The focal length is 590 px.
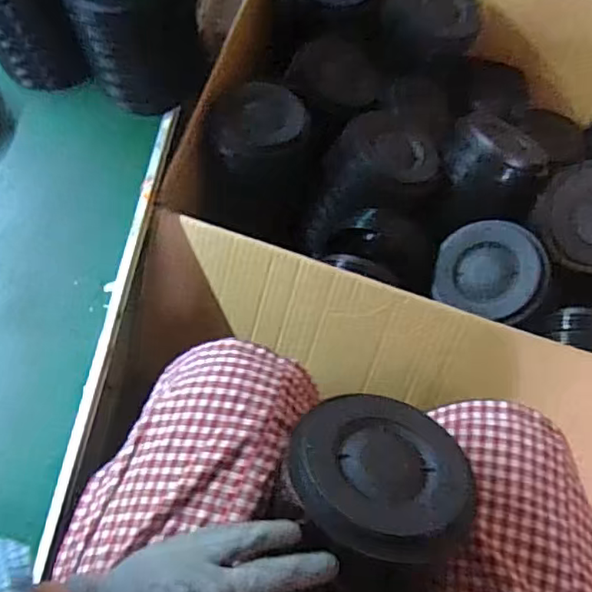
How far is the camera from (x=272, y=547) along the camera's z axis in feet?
1.115

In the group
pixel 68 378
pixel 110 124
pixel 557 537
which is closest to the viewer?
pixel 557 537

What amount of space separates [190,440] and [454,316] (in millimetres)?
307

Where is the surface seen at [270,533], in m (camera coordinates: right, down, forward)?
(-0.015, 0.140, 0.341)

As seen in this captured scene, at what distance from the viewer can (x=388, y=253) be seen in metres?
0.700

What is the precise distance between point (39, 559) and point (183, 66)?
1.748 feet

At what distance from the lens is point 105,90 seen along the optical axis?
0.674 meters

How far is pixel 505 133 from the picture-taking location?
735mm

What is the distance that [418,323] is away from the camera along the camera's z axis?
2.029ft

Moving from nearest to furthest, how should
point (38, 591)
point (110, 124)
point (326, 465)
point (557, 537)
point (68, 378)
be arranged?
1. point (38, 591)
2. point (326, 465)
3. point (557, 537)
4. point (68, 378)
5. point (110, 124)

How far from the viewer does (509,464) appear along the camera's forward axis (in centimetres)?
44.6

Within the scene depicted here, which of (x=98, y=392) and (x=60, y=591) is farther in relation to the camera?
(x=98, y=392)

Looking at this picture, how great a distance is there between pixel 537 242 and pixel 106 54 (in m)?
0.502

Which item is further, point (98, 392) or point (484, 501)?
point (98, 392)

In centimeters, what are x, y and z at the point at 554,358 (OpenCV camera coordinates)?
(26.1, 6.4, 60.9)

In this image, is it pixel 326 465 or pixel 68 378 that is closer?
pixel 326 465

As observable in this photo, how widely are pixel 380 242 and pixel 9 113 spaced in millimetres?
445

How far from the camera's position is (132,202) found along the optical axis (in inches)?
24.21

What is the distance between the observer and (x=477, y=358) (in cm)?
61.3

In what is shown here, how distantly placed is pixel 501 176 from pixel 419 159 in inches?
3.85

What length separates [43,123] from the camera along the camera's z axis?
65.6cm

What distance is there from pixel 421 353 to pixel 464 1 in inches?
19.07

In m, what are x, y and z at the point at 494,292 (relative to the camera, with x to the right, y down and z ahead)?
(0.217, -0.003, 0.665)
